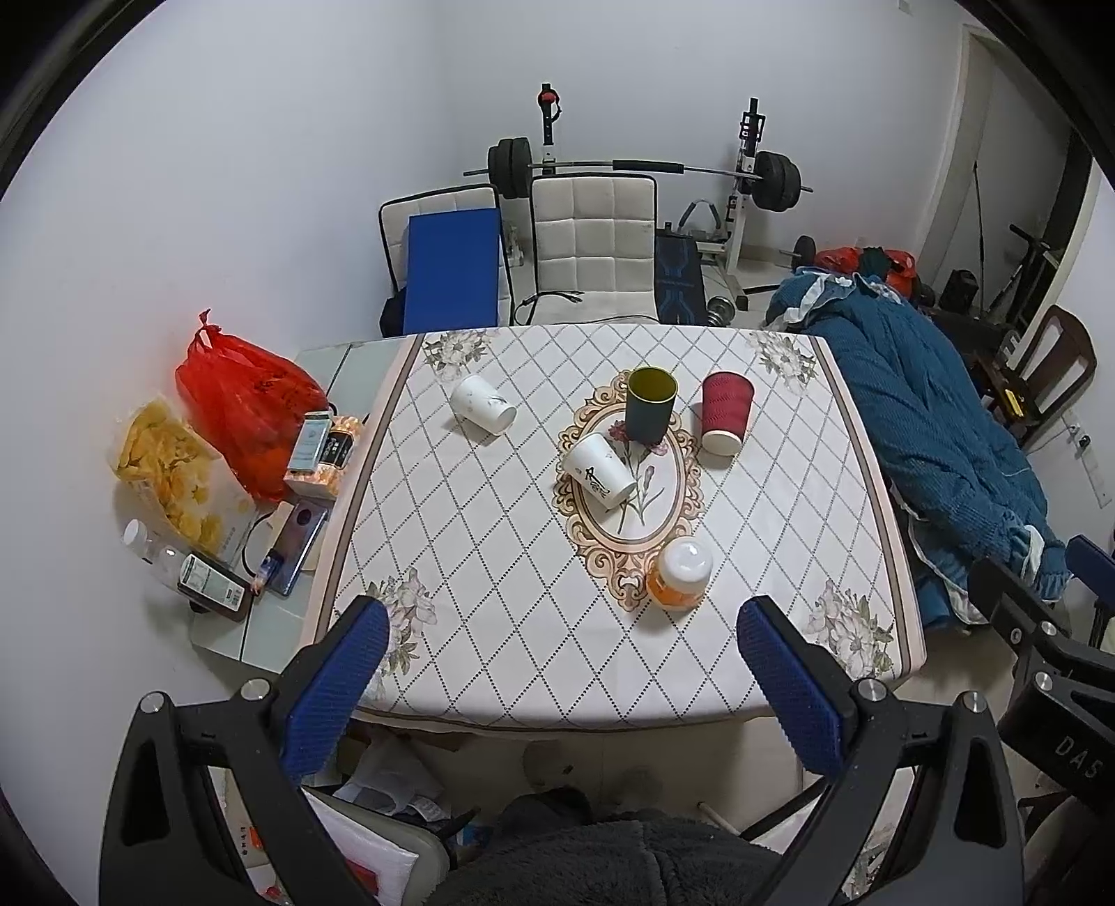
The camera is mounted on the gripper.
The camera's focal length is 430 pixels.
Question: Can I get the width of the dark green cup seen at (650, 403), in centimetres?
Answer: approx. 6.6 centimetres

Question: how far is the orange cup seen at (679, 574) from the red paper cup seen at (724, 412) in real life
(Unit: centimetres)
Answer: approx. 27.4 centimetres

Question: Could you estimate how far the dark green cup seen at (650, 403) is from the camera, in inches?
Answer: approx. 22.0 inches

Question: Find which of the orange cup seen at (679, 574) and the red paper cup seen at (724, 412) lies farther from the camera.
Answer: the red paper cup

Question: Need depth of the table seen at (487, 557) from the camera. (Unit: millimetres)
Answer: approx. 564 millimetres

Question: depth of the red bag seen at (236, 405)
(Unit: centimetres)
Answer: approx. 54.1 centimetres

